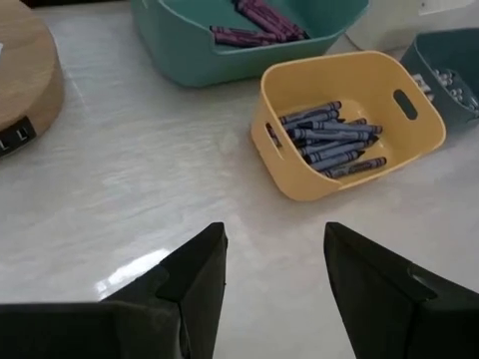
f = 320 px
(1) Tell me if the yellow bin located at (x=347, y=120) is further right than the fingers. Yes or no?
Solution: yes
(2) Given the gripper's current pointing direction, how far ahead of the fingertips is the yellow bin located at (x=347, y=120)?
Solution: around 9.2 inches
